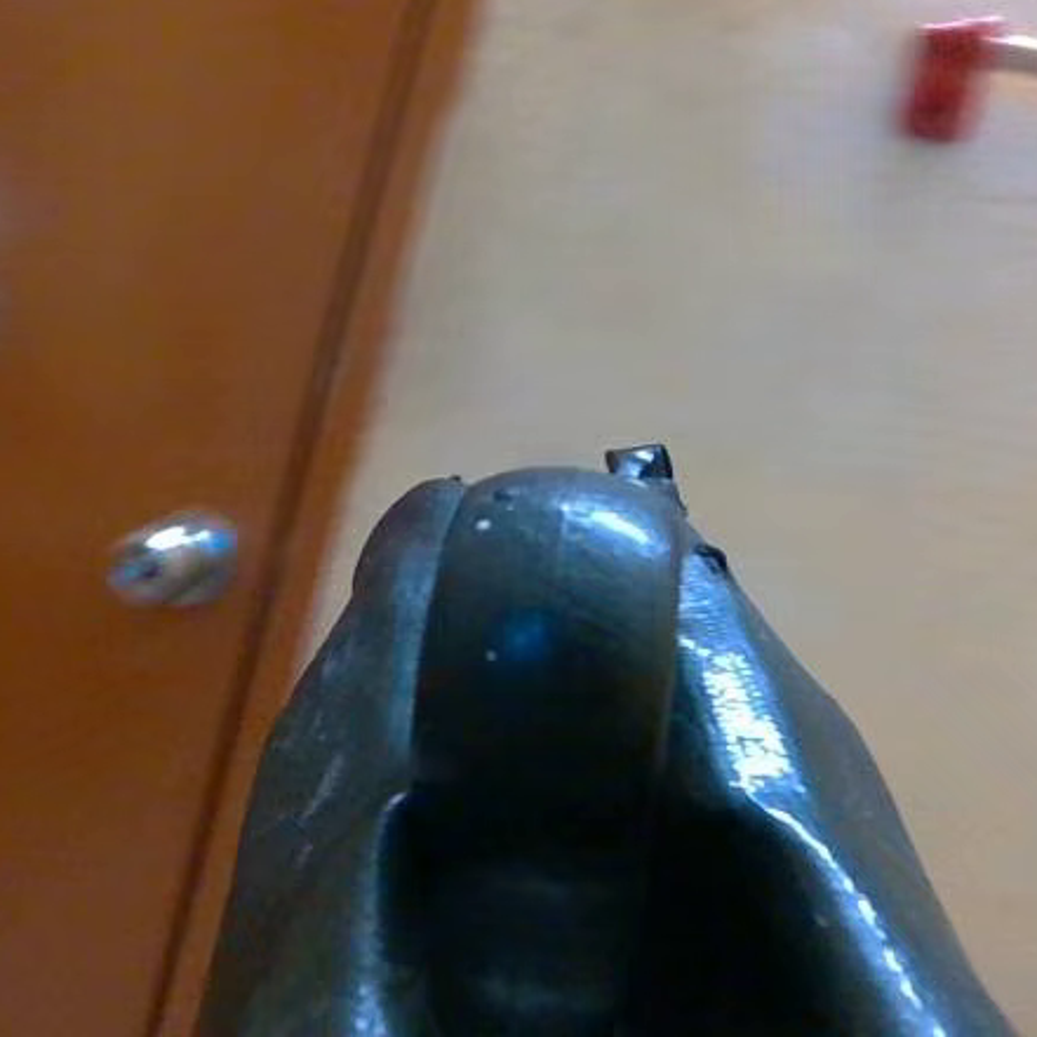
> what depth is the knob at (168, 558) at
The knob at (168, 558) lies at roughly 0.590 metres from the camera.
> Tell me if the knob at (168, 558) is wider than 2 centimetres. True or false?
true
